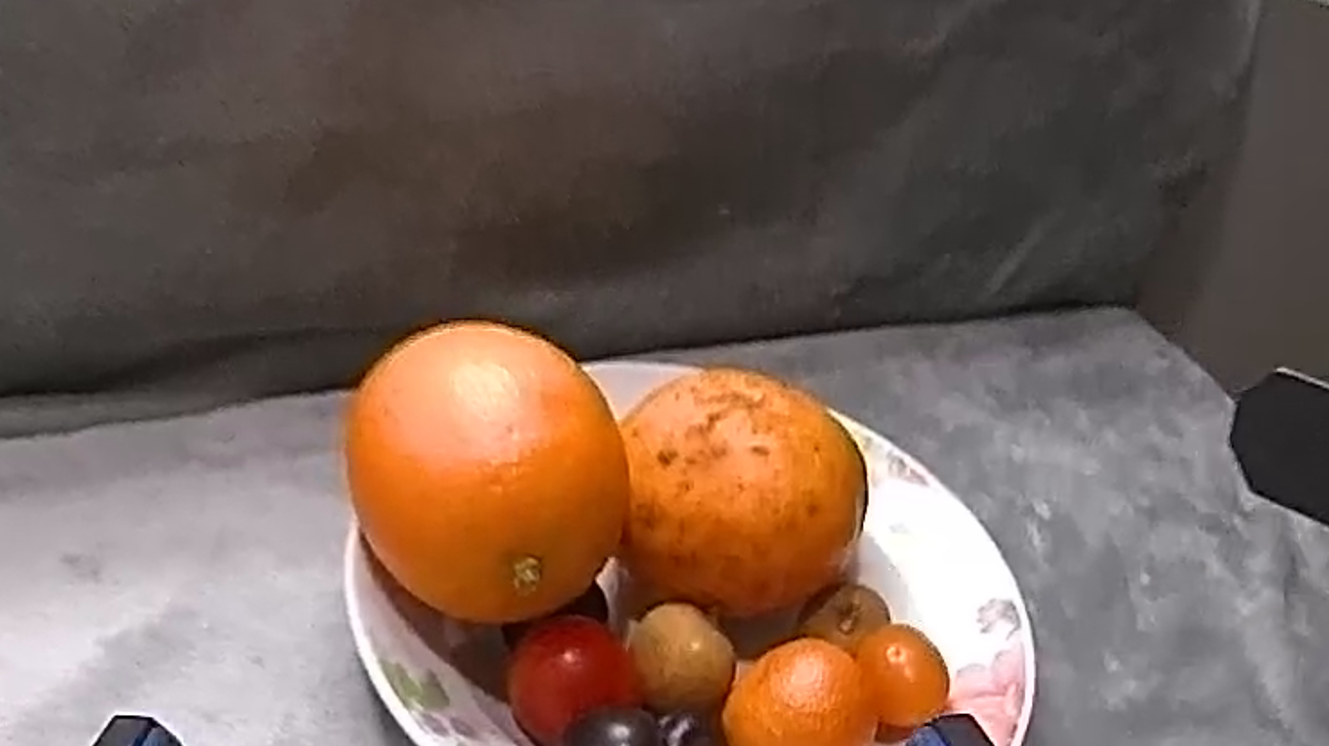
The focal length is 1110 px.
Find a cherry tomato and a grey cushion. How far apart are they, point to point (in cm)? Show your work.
Cherry tomato: pixel (570, 680), depth ≈ 24.5 cm
Grey cushion: pixel (207, 69), depth ≈ 27.6 cm
Offset in the image plane ≈ 18.1 cm
Depth offset = 27.6 - 24.5 = 3.1 cm
Total distance = sqrt(offset in the image plane^2 + depth offset^2) = sqrt(18.1^2 + 3.1^2) = 18.4 cm
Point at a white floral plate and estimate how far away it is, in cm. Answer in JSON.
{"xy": [945, 581], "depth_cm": 29.5}
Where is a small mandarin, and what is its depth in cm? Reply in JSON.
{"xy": [801, 719], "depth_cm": 23.9}
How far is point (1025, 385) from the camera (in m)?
0.42
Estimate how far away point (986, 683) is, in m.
0.26
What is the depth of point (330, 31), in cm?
28.2
